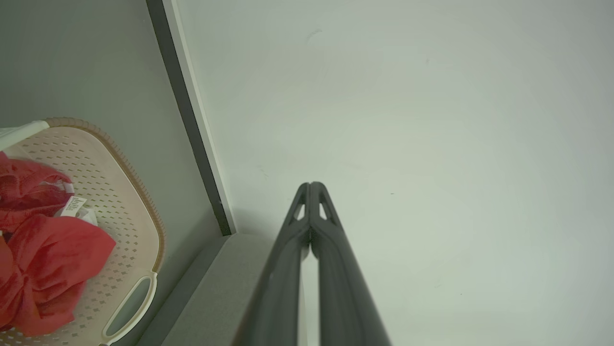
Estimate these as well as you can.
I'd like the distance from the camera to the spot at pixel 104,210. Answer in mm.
373 mm or so.
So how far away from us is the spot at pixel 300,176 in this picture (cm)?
The camera is 62.0 cm from the spot at pixel 300,176.
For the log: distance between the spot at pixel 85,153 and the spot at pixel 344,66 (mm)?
My estimate is 448 mm.
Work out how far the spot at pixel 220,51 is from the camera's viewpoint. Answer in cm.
It's roughly 48.1 cm from the lens.
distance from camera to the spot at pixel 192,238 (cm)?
65.2 cm, roughly.
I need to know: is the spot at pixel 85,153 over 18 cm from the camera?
yes
